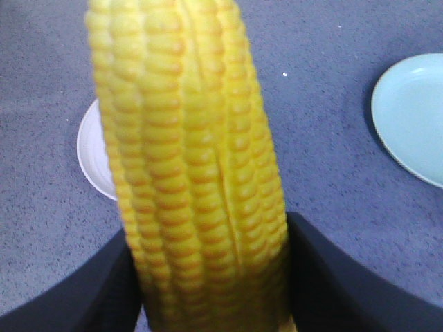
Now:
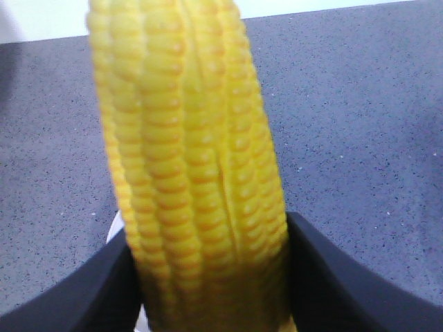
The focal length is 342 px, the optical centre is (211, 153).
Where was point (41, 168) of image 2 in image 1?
[21, 88]
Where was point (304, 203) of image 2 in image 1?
hidden
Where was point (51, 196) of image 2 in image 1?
[31, 108]
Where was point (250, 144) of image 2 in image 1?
moved
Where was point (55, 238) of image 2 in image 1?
[36, 139]
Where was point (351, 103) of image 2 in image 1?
[286, 21]
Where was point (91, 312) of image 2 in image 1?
on the gripper
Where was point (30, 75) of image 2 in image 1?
[9, 19]
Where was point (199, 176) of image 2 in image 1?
moved
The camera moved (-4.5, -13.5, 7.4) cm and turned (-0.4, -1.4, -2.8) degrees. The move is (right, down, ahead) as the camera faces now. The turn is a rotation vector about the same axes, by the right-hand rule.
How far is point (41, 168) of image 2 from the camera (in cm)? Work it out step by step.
Same point in image 1: (21, 88)
Lens distortion: small
Corrected for the turn = (21, 88) rotated by (0.4, 1.4, 2.8) degrees = (35, 77)
Parallax in y = 77 − 168 = -91 px
Pixels from centre = 77 − 153 = -76 px
Depth = (focal length × move down − pixels from centre × move ahead) / parallax = (342 × (-13.5) − (-76) × 7.4) / (-91) = (-4617 − (-562.4)) / (-91) = -4054.6 / (-91) = 44.6 cm
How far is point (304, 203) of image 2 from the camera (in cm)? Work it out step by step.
Same point in image 1: hidden, so can't triangulate
Estimated depth ≈ 39.7 cm
